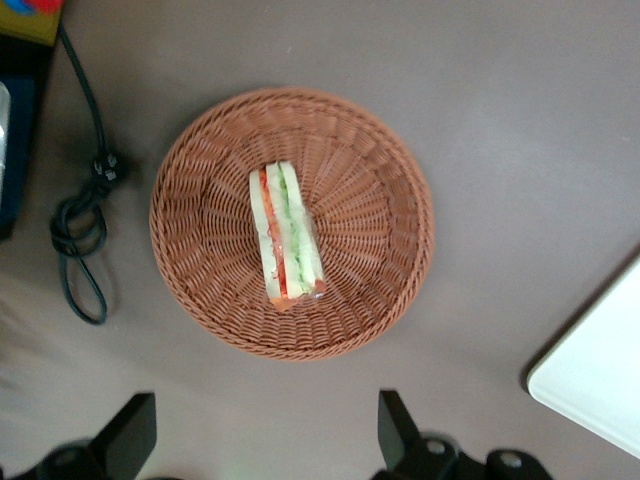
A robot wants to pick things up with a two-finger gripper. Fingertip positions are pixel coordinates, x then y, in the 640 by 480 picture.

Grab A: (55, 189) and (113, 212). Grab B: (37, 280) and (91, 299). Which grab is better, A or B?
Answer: A

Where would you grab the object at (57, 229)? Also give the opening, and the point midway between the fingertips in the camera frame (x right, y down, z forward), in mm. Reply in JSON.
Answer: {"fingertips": [[54, 196], [108, 255]], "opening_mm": 88, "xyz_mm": [-284, -21, 455]}

